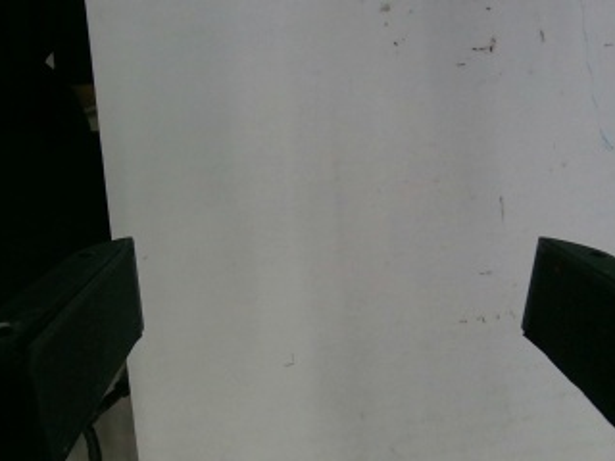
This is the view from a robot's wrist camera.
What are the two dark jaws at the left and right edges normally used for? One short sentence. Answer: They're used to grip and hold objects.
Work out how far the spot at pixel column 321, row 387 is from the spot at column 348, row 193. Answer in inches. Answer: 4.7 in
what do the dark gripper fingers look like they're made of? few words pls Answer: Probably black plastic or rubber
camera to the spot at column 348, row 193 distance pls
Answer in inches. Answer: 10.0 in
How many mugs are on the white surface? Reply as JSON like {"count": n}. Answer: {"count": 0}
